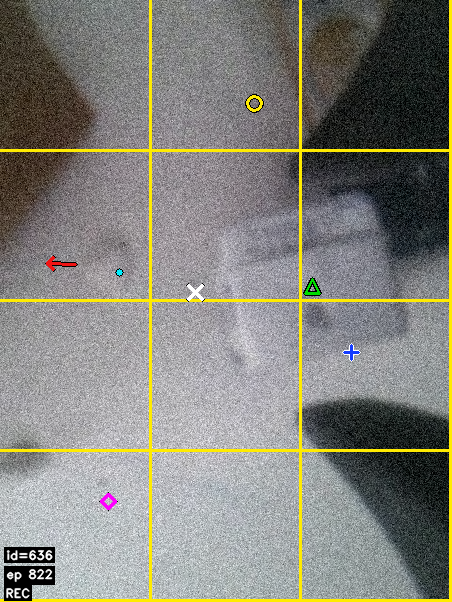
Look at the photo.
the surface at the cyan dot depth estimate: 23.1 cm.
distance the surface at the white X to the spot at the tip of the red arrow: 7.8 cm.
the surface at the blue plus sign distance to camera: 22.7 cm.
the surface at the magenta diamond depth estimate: 22.6 cm.
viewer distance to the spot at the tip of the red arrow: 24.0 cm.
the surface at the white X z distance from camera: 23.4 cm.
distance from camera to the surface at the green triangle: 12.5 cm.
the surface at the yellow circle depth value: 24.2 cm.
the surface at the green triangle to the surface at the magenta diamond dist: 16.2 cm.
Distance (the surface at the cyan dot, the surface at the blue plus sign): 12.1 cm.
